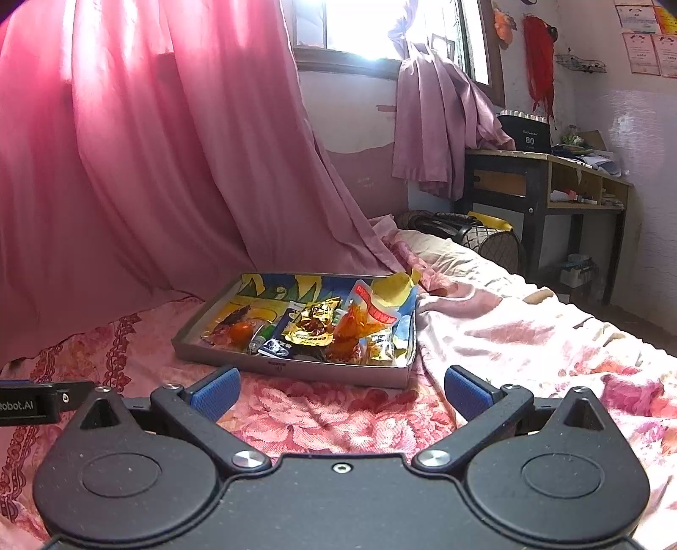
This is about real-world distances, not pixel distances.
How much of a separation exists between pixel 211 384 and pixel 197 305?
576mm

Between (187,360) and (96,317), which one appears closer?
(187,360)

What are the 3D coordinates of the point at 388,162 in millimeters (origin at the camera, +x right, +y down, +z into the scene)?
(148, -410, 948)

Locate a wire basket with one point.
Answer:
(491,241)

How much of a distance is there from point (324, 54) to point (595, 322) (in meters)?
0.944

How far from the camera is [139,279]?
627mm

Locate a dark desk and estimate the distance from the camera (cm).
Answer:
[546,186], 74.3 cm

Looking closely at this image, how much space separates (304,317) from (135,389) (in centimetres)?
28.2

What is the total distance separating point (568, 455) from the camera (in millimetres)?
48

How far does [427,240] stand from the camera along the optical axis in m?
0.721

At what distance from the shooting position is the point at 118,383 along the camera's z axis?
375 mm

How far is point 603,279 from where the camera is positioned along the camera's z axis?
1467mm

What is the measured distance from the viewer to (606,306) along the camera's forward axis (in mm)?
1415

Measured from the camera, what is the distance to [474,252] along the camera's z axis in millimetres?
628

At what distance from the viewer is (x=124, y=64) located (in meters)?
0.441

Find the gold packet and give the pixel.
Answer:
(315,324)

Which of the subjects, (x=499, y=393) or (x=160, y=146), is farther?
(x=160, y=146)

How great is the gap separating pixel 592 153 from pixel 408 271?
132.6 centimetres

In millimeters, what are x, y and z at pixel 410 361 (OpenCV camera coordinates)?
(85, 88, 385)

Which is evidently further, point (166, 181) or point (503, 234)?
point (503, 234)
